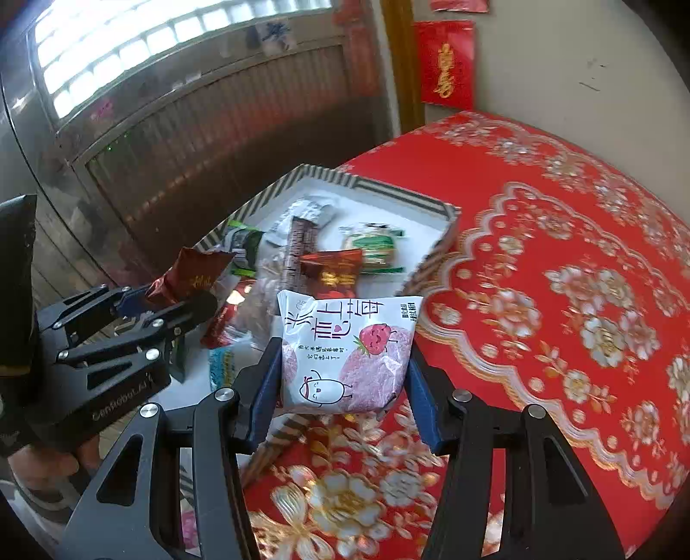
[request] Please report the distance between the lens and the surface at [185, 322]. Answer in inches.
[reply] 5.3
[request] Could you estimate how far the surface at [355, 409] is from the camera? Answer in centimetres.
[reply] 9.5
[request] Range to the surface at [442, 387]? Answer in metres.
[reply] 0.081
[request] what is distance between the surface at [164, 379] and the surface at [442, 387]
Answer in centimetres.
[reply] 11.5
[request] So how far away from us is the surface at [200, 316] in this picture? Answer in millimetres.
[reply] 151
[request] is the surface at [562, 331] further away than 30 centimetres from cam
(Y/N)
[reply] N
